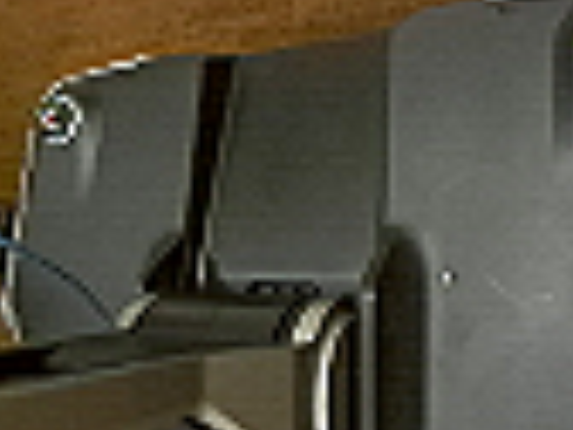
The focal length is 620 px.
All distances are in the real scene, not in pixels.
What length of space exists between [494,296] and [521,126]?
0.407ft

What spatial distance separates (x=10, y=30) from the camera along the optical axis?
42.31 inches

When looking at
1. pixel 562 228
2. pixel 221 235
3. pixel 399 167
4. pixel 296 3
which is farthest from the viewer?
pixel 296 3

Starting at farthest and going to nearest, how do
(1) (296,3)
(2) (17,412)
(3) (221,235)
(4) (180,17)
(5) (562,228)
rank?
(4) (180,17) → (1) (296,3) → (3) (221,235) → (5) (562,228) → (2) (17,412)

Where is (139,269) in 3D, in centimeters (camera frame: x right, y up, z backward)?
(-13.4, -5.0, -57.4)

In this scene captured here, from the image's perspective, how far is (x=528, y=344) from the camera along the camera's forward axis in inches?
15.97

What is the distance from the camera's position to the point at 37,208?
26.14 inches

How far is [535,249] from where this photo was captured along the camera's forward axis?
0.41 m

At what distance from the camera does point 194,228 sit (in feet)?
1.87

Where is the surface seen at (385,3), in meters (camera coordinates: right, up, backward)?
(0.109, 0.232, -0.670)

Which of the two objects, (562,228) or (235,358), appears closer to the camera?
(235,358)

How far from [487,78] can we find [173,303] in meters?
0.28

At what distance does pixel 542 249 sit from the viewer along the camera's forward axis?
0.41 m

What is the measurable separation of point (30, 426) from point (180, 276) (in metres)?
0.33

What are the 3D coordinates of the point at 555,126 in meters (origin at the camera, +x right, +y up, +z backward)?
(0.189, 0.062, -0.423)

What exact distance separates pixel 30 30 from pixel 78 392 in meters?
0.95

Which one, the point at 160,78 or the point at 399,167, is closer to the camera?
the point at 399,167

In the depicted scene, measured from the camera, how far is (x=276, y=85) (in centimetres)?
60.1

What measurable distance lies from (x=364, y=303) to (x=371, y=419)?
0.08 meters

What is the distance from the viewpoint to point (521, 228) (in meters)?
0.42

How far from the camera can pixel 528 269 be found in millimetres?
415

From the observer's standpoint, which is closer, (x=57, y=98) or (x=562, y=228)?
(x=562, y=228)
